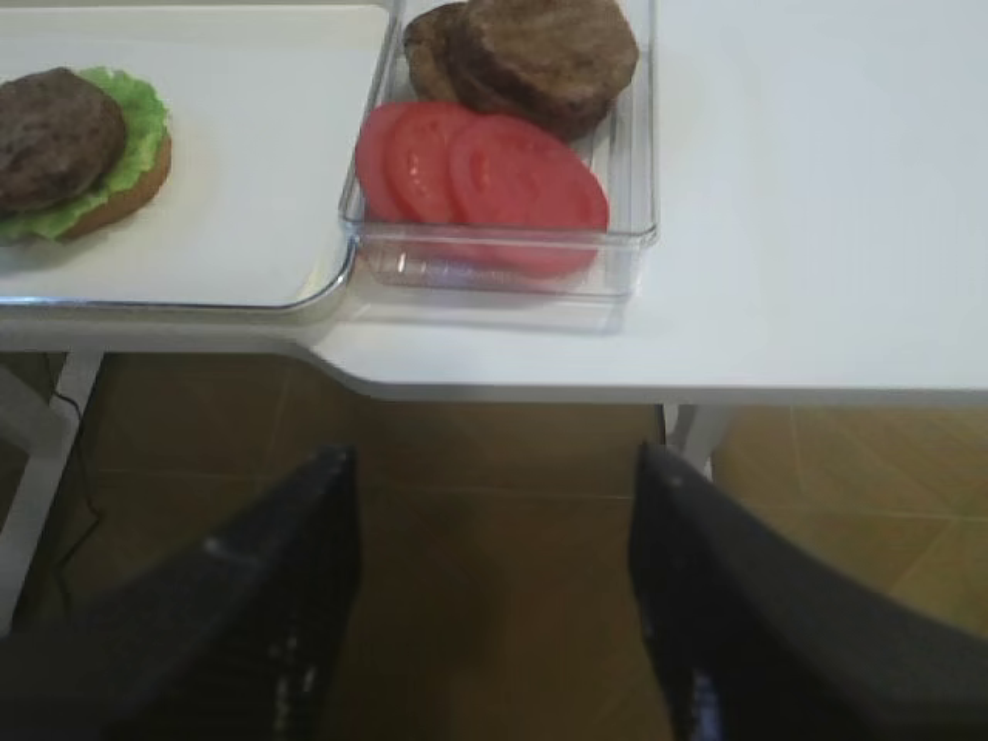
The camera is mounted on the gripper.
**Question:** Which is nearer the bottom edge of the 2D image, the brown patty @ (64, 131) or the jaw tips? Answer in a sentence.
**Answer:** The jaw tips are nearer the bottom of the 2D image than the brown patty @ (64, 131).

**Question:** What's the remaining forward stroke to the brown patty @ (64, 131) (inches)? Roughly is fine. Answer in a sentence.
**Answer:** Counting only the direction the gripper points, the brown patty @ (64, 131) is ahead of the jaw tips by 11 inches.

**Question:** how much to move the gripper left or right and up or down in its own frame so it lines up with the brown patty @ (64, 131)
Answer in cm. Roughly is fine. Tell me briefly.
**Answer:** The gripper should go 20 centimeters left and 3 centimeters up.

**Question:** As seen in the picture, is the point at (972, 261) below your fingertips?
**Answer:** No.

